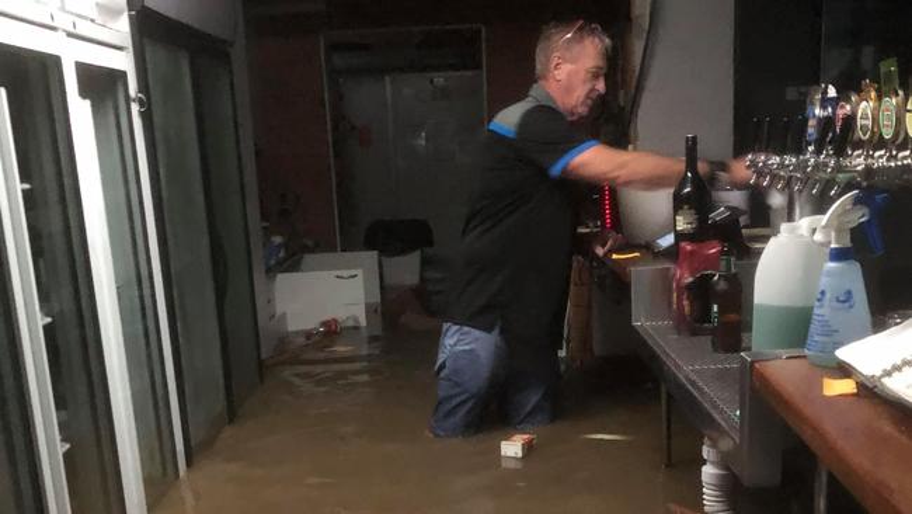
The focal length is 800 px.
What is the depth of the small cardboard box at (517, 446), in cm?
260.2
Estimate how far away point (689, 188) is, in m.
2.215
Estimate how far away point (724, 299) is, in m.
1.667
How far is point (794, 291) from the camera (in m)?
1.334
